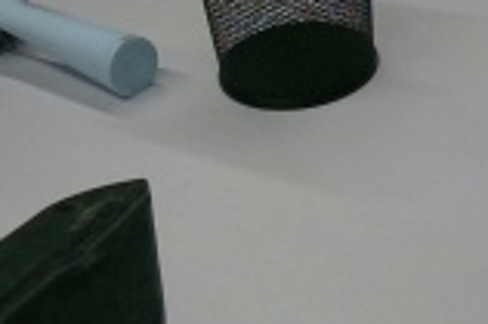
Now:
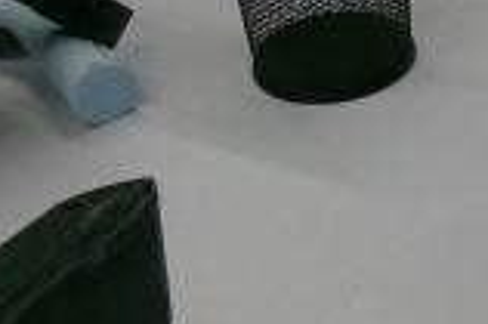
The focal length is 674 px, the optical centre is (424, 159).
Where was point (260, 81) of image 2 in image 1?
[227, 88]
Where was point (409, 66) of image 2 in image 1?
[372, 74]
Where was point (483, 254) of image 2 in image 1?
[442, 251]
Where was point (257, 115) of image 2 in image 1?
[224, 120]
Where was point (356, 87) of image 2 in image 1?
[321, 94]
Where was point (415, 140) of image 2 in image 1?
[378, 144]
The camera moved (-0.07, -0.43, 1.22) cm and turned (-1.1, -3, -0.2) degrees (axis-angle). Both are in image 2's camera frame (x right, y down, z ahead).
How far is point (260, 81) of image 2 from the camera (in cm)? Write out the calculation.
Same point in image 1: (227, 88)
Lens distortion: small
Without the rotation = (227, 88) rotated by (1.1, 3, 0.2) degrees = (265, 75)
Shift in y = 75 - 81 = -6 px, too small to triangulate
Depth by eye ≈ 32.4 cm
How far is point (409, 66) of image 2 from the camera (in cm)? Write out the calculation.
Same point in image 1: (372, 74)
Lens distortion: small
Without the rotation = (372, 74) rotated by (1.1, 3, 0.2) degrees = (408, 61)
Shift in y = 61 - 66 = -5 px, too small to triangulate
Depth by eye ≈ 33.1 cm
